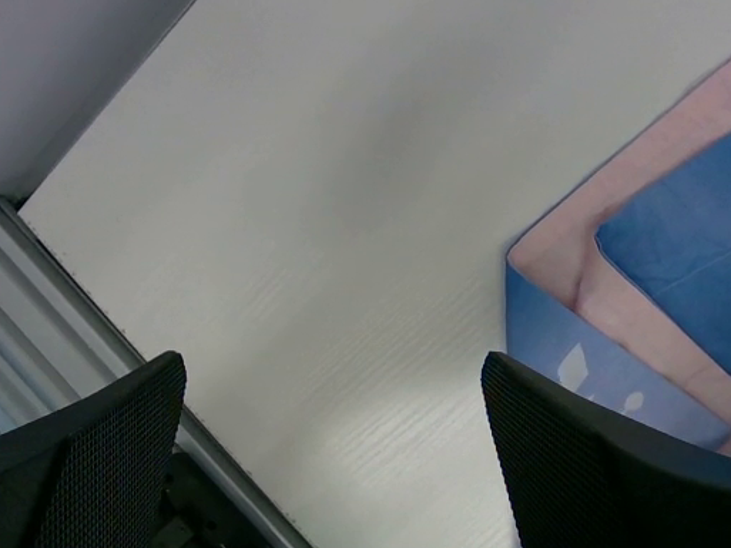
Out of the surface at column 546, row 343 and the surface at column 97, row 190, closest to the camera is the surface at column 546, row 343.
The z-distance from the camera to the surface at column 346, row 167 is 32cm.
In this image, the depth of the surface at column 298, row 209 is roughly 32cm.
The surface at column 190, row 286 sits 34cm from the camera.
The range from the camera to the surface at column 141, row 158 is 34cm.
